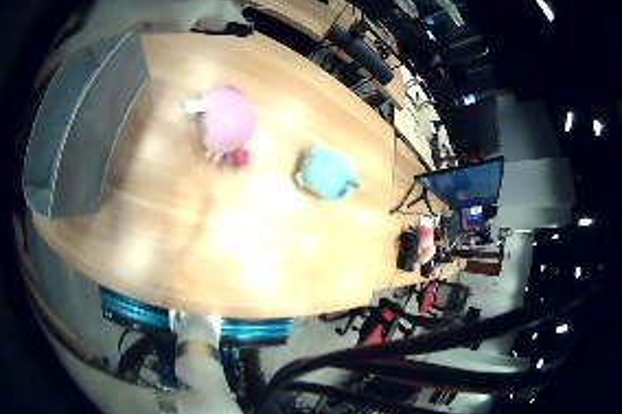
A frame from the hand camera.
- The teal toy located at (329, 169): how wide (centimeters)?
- That'd be about 14.8 cm.
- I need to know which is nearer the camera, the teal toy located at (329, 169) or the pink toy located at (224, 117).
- It's the pink toy.
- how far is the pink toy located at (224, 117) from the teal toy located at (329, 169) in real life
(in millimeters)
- Roughly 233 mm.
